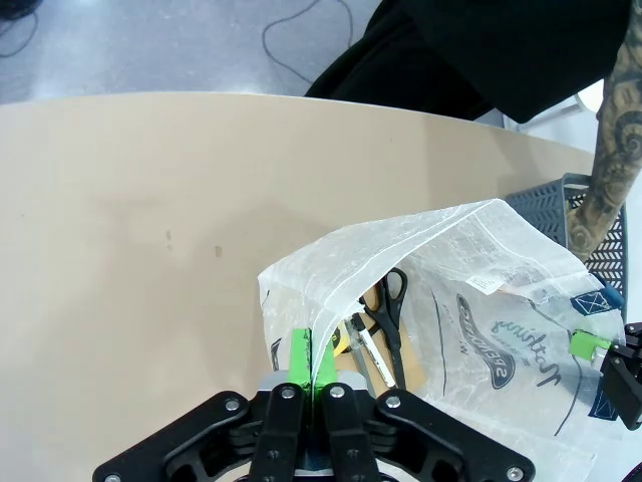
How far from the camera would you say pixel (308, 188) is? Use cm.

approximately 44.0 cm

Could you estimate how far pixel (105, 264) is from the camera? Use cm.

approximately 36.2 cm

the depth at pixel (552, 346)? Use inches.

approximately 9.3 in

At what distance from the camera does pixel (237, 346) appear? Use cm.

approximately 40.5 cm

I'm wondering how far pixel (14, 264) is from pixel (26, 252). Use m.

approximately 0.023 m

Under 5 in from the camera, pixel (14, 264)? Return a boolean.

false

